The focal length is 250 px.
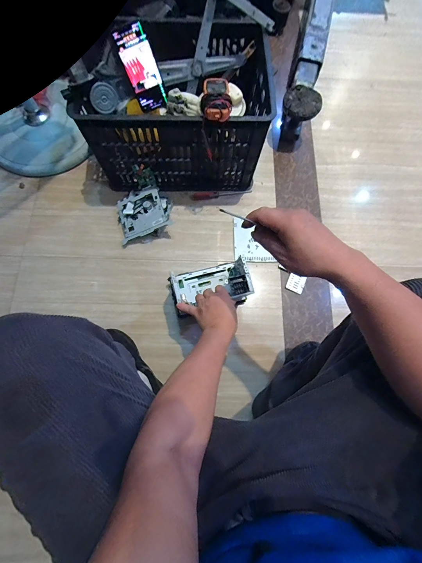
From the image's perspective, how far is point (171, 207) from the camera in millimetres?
840

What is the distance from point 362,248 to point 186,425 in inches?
31.82

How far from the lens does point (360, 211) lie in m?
0.88

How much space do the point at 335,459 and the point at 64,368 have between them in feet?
1.16

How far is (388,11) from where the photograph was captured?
1.16 metres

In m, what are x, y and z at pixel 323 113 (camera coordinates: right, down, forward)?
(0.436, -0.651, 0.986)

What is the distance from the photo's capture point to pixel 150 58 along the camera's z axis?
60.0cm

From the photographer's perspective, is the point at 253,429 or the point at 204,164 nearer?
the point at 253,429

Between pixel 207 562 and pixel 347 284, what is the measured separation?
1.047 ft

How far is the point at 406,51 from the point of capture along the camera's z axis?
105.8cm

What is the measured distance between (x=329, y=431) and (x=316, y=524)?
0.10m

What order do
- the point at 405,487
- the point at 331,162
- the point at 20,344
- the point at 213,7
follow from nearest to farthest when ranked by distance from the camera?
1. the point at 20,344
2. the point at 405,487
3. the point at 213,7
4. the point at 331,162

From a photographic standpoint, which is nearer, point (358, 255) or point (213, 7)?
point (358, 255)

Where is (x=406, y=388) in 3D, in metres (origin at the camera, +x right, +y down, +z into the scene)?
(0.232, 0.127, 0.301)

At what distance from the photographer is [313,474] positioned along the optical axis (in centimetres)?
32.4

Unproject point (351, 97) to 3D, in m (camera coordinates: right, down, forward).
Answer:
(0.575, -0.751, 1.040)

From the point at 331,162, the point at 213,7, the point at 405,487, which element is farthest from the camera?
the point at 331,162

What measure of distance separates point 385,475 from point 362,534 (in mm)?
70

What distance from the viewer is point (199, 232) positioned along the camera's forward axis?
831 mm

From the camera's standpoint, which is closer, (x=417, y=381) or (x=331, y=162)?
(x=417, y=381)

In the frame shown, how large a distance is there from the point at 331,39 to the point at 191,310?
4.386 ft

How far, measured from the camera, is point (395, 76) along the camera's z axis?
1.04 metres

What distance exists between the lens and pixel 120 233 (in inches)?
32.72
